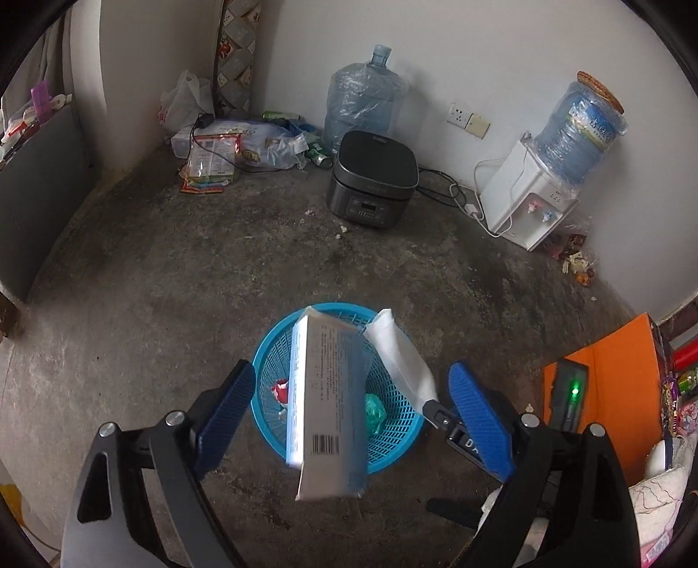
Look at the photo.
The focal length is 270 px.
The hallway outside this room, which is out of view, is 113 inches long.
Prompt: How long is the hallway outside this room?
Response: The hallway is 113 inches long.

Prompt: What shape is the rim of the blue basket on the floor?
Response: Round, like a circle.

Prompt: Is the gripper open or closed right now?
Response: It is open.

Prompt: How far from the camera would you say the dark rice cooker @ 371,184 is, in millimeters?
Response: 626

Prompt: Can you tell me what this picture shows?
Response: A gripper is positioned over a blue plastic basket with a box above it, in a room with a bare dark floor, a black appliance, a water dispenser and large water bottles.

